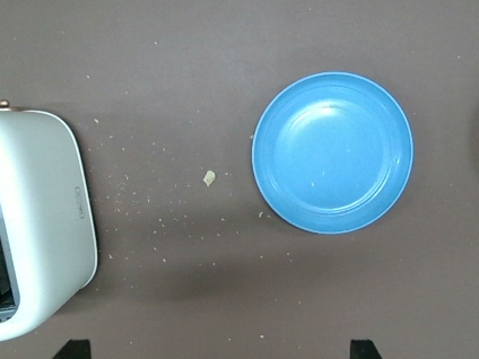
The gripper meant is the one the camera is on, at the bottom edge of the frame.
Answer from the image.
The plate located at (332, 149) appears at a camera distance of 54.8 centimeters.
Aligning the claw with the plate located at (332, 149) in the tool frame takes 11.3 centimeters to the right and 7.0 centimeters up.
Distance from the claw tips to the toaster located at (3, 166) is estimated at 32.2 centimeters.
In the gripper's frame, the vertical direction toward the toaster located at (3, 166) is up.
